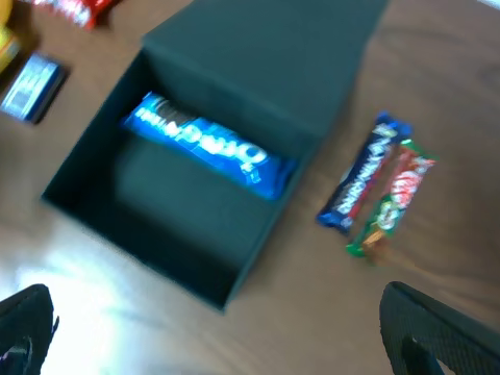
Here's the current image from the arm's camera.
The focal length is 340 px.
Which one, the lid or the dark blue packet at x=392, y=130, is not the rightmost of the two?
The lid

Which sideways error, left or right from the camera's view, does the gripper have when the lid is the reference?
Left

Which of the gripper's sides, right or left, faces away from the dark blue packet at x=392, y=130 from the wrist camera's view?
Left

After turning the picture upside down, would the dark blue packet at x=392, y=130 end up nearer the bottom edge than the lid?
No

